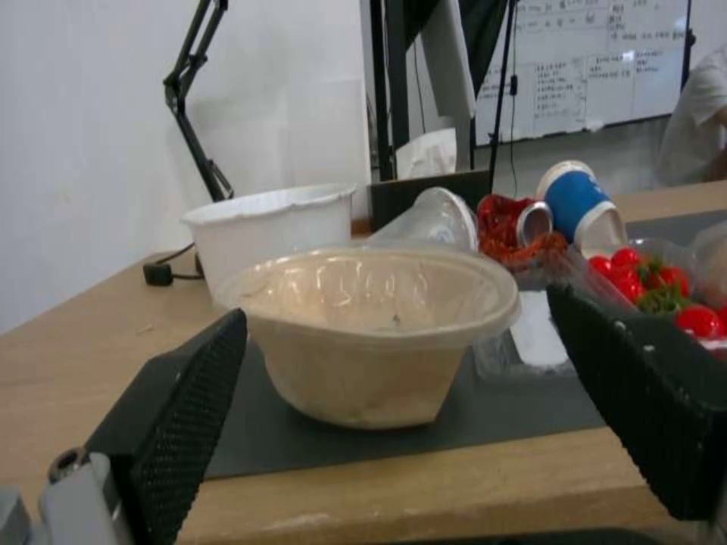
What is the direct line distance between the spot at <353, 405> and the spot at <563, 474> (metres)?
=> 0.110 m.
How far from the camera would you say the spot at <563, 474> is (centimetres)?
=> 18.3 cm.
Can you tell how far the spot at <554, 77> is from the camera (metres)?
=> 2.416 m.
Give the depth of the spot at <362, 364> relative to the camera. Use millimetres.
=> 188 mm.
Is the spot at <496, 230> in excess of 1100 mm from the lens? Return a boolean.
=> False
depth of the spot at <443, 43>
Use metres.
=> 1.285 m.
